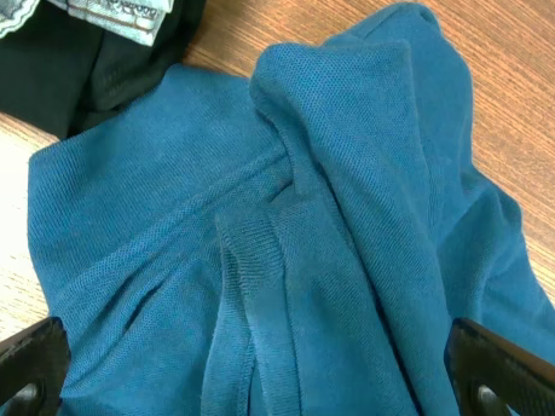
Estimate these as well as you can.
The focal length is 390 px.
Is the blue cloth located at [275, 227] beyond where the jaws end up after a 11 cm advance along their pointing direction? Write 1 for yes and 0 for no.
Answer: 0
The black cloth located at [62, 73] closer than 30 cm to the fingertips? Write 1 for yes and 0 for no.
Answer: 1
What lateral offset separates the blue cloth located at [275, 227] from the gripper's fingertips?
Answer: right: 0.6 cm
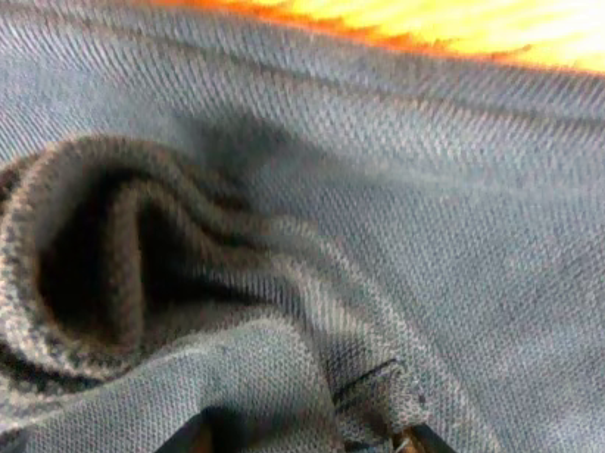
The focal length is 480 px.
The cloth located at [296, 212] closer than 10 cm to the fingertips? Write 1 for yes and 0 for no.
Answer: 1
